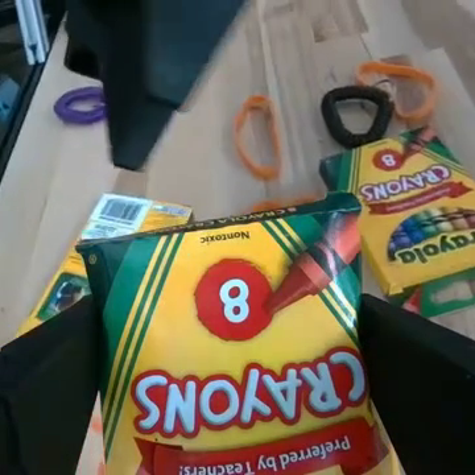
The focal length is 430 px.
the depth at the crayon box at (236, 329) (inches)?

3.7 inches

